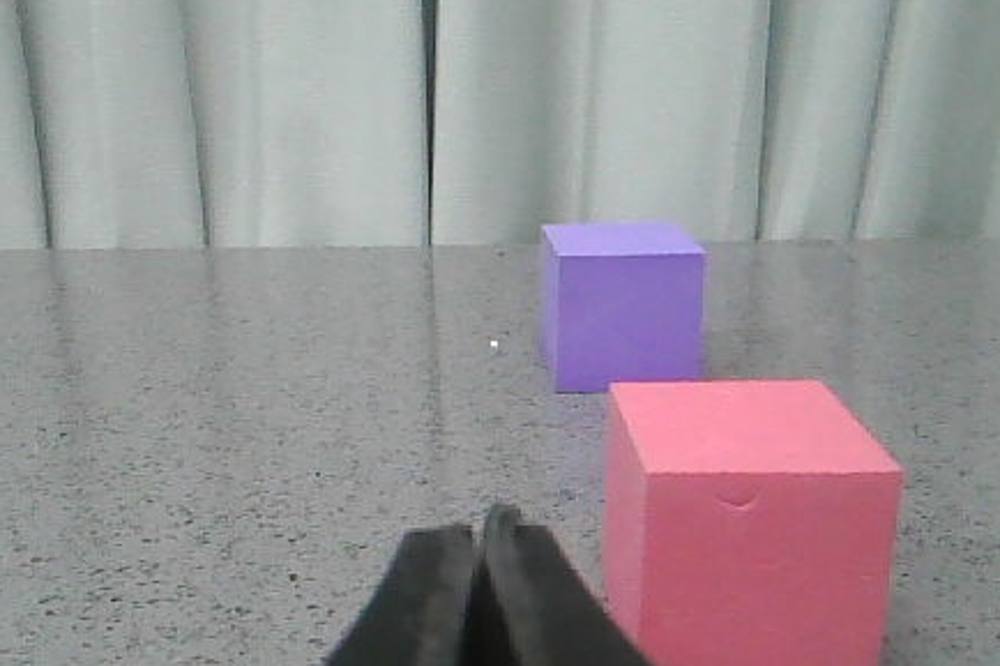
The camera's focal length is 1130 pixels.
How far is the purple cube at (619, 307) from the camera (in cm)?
46.1
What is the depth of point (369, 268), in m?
0.676
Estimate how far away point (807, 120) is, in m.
0.712
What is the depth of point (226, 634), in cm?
30.5
